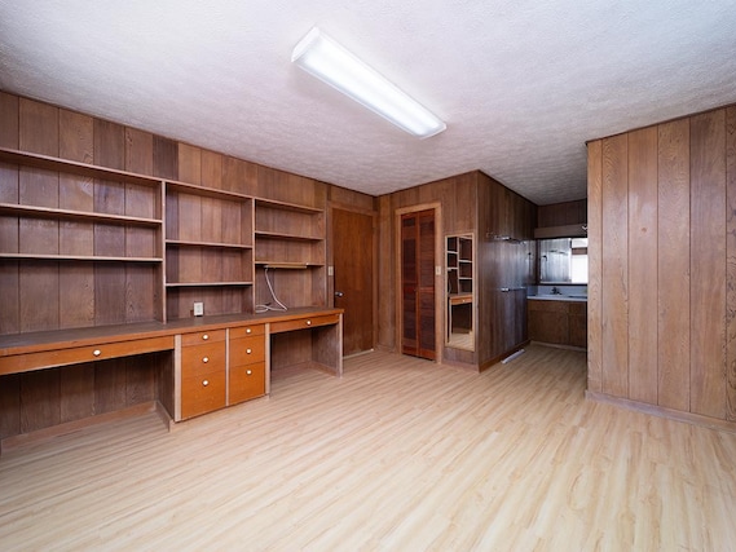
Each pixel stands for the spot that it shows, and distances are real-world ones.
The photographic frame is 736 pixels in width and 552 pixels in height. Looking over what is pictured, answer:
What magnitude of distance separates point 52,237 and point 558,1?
3579mm

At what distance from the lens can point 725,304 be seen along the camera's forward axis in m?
2.29

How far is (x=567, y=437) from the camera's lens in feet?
7.33

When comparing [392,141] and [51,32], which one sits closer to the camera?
[51,32]

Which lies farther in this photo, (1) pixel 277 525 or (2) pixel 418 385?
(2) pixel 418 385

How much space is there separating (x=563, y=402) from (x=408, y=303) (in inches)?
89.2

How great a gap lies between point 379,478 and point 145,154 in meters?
3.21

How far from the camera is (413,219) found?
178 inches

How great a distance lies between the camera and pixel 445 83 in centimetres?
203

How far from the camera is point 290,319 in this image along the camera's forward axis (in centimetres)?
315

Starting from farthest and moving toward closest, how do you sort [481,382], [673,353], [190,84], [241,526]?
[481,382] > [673,353] > [190,84] > [241,526]

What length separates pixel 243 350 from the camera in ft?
9.27

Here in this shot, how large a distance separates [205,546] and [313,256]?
3.07 metres

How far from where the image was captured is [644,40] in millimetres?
1623

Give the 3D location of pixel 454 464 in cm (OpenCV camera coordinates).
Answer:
(56, 120, 195)

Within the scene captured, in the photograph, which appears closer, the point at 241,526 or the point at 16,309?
the point at 241,526

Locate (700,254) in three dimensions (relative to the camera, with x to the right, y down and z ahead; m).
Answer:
(2.67, -0.18, 2.38)

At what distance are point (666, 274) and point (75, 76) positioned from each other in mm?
4600

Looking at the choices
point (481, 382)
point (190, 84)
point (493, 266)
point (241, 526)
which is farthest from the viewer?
point (493, 266)

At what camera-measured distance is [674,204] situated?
2.49 metres

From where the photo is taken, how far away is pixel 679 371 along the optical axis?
247 cm

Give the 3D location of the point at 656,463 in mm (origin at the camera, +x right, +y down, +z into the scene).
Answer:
(1841, 1194, 1905)

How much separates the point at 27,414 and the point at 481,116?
4036 millimetres
